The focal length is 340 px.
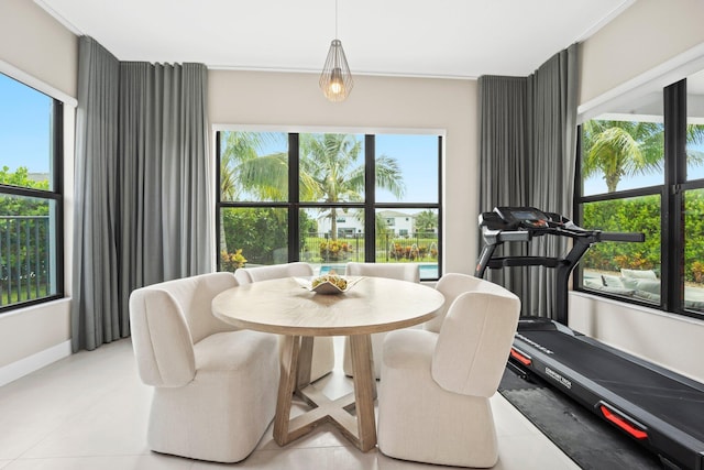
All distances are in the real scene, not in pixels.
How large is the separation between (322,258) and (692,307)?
303 cm

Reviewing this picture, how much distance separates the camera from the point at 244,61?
3.42 m

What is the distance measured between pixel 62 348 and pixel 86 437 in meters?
1.51

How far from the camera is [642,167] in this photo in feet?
8.58

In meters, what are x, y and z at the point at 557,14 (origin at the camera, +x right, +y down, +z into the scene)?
(1.61, -1.72, 2.68)

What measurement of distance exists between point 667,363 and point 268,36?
3892mm

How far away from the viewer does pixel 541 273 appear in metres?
3.39

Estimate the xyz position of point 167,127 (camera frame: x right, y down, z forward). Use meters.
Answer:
(-1.83, -1.07, 3.40)

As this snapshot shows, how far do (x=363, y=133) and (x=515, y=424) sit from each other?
9.52ft

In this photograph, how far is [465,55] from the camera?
3.30 m

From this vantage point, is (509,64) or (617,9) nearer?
(617,9)

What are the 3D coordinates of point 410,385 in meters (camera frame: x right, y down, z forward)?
(0.26, 0.66, 1.51)

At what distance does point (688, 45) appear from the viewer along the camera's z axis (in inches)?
85.4

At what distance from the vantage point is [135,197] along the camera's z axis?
340 cm

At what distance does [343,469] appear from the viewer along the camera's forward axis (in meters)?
1.50

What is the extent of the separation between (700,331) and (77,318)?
4.57 meters

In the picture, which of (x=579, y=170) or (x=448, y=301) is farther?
(x=579, y=170)

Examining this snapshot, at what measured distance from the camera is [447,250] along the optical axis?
3.76 meters

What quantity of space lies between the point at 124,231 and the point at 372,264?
2443 mm

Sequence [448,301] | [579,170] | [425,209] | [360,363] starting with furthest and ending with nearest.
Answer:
[425,209], [579,170], [448,301], [360,363]

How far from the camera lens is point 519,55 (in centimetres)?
329

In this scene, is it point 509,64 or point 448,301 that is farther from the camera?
point 509,64

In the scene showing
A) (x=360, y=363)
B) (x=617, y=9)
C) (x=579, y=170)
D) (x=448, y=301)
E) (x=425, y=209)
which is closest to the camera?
(x=360, y=363)
